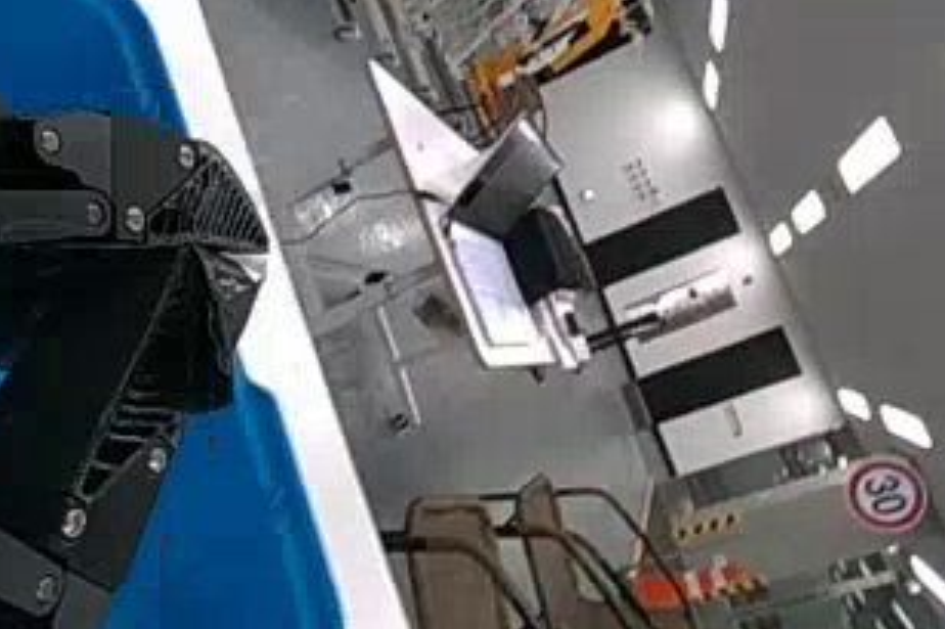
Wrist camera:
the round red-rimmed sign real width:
0.49m.
